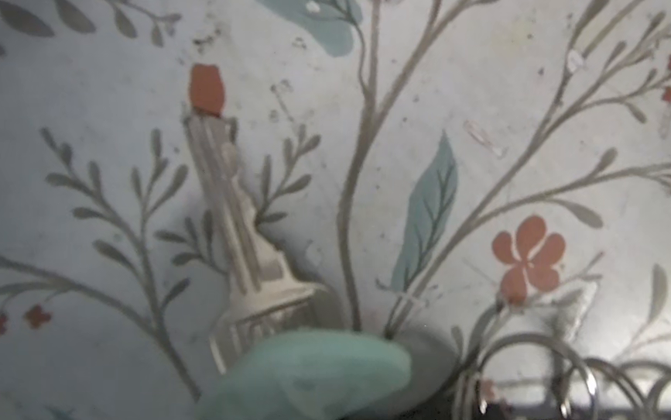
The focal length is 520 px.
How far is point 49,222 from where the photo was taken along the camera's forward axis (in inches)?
4.32

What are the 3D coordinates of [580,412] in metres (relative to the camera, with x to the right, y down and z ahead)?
(0.050, 0.039, 0.103)

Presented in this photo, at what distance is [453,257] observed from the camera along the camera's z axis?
10.3 centimetres

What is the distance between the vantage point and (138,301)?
0.110 meters

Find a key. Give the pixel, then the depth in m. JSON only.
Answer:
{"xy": [242, 237], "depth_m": 0.107}

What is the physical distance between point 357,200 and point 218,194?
26 millimetres

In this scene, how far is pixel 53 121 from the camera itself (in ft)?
0.353

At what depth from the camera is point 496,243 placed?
10.1cm

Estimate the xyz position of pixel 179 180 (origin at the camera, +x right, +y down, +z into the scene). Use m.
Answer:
(-0.027, -0.006, 0.107)

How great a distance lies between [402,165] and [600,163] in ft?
0.133

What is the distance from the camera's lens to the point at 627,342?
3.96 inches

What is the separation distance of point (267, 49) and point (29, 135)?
0.044 m

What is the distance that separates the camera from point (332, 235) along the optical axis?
10.5 centimetres

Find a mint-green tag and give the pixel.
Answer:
(306, 380)

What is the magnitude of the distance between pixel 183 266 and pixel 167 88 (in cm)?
3.1

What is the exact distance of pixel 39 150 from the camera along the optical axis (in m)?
0.109
